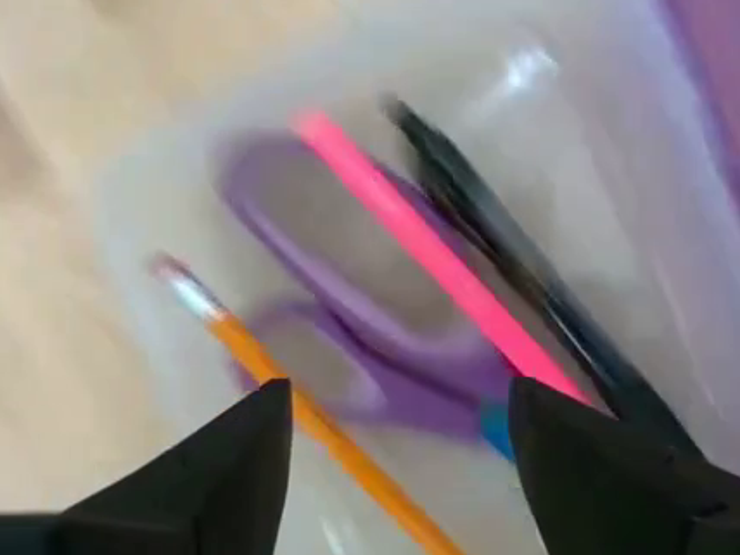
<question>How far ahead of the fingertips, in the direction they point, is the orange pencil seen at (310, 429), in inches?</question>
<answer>1.8 in</answer>
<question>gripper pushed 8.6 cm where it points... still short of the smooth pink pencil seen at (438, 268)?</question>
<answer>No</answer>
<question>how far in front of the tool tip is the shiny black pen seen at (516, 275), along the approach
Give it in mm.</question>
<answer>40 mm</answer>
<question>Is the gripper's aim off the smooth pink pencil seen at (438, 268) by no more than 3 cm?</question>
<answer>Yes</answer>
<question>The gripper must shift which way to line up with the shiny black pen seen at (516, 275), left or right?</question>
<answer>Right</answer>
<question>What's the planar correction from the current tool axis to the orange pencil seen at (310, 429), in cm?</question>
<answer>2.1 cm left, then 3.8 cm down</answer>
